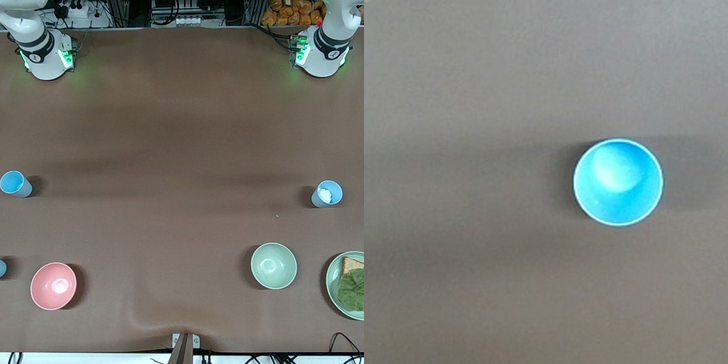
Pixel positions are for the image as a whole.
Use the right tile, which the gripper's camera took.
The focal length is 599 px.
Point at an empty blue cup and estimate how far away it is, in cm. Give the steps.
Pixel: (620, 182)
Opposite edges: (573, 182), (662, 182)
Span in pixels = 662 − 573 = 89 px
Real span ≈ 8.5 cm
Distance = focal length × real span / span in pixels = 599 × 8.5 / 89 = 57.2 cm
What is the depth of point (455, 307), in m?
0.629
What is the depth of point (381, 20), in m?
0.575
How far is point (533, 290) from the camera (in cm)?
62.5
